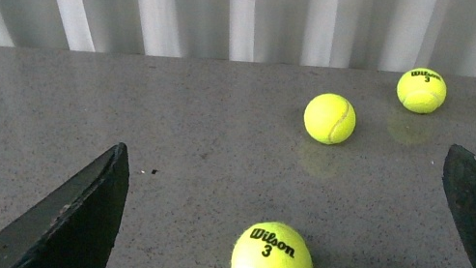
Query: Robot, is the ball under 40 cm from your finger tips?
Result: yes
